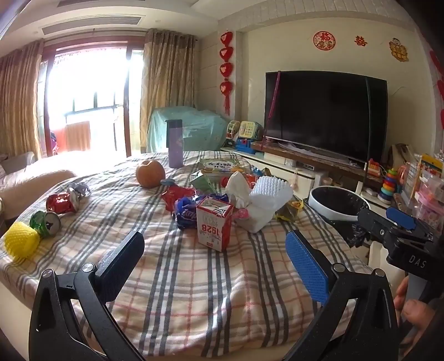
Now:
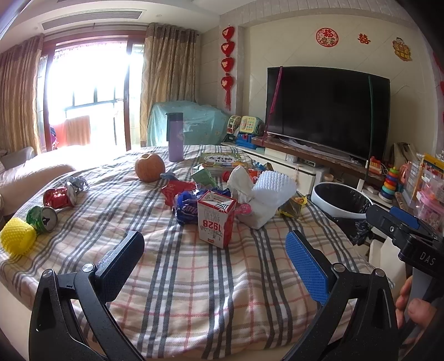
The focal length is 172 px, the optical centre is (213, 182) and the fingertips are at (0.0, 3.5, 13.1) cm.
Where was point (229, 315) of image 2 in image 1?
[227, 315]
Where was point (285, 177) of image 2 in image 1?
[281, 182]
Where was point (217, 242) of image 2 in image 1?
[215, 246]
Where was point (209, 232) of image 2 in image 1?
[208, 236]
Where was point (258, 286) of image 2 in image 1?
[255, 287]
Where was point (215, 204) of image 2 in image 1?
[213, 209]
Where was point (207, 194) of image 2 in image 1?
[206, 199]
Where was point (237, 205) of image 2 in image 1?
[235, 210]
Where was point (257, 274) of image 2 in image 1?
[254, 276]
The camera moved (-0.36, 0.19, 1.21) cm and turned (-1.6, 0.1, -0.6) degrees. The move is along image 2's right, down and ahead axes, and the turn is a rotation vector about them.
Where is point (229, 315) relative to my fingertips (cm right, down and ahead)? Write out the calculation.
Match in image 1: (227, 315)
Lens distortion: too large to triangulate
Depth by eye: about 14.9 cm
Right of the camera: about 1.8 cm
Down from the camera: about 14.9 cm
From the fingertips = (right, down, depth) - fingertips = (1.8, 14.9, 14.9) - (0.0, 3.5, 13.1) = (1.8, 11.4, 1.8) cm
Would the fingertips close on that exact spot? no
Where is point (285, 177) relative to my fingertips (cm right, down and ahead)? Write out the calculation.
Match in image 1: (281, 182)
Lens distortion: small
With the camera's turn undone = (281, 182) rotated by (1.6, -0.1, 0.6) degrees = (281, 178)
Parallax in x = 281 - 285 = -4 px, too small to triangulate
Depth by eye: about 30.9 cm
Right of the camera: about 13.8 cm
Down from the camera: about -1.0 cm
From the fingertips = (right, down, depth) - fingertips = (13.8, -1.0, 30.9) - (0.0, 3.5, 13.1) = (13.8, -4.5, 17.8) cm
Would the fingertips close on that exact spot? no
